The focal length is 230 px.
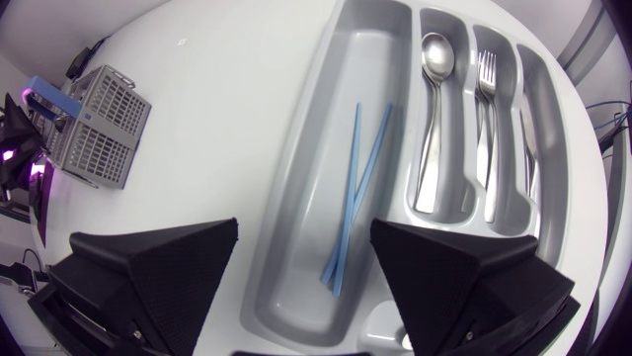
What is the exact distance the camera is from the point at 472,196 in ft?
0.426

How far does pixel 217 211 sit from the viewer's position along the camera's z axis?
0.693 ft

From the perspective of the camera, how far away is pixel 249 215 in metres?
0.203

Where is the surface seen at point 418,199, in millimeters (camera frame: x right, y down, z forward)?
(95, 28, 174)

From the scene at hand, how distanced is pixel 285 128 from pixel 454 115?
17.4 centimetres

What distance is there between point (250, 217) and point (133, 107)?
9.49 inches

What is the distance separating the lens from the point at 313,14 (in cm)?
27.7

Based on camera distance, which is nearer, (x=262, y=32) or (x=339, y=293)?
(x=339, y=293)

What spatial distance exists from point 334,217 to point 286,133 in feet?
0.309

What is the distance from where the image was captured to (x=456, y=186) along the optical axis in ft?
0.523

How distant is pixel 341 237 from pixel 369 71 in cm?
17.4

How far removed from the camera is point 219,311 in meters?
0.178

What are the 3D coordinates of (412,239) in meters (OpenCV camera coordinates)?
(0.037, 0.025, 0.069)

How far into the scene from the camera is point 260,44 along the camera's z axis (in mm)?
274

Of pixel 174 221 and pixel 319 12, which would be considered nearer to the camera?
pixel 174 221

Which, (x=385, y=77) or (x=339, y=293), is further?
(x=385, y=77)

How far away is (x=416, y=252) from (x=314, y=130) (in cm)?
14.1

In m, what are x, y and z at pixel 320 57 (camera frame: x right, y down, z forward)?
(0.012, -0.094, 0.178)

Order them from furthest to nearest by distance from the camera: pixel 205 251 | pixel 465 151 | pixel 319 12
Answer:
pixel 319 12 → pixel 465 151 → pixel 205 251

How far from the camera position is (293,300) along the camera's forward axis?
170mm

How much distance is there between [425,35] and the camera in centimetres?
19.8

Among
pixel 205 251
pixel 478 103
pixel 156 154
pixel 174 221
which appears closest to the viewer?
pixel 205 251

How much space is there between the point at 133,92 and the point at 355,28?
314 millimetres
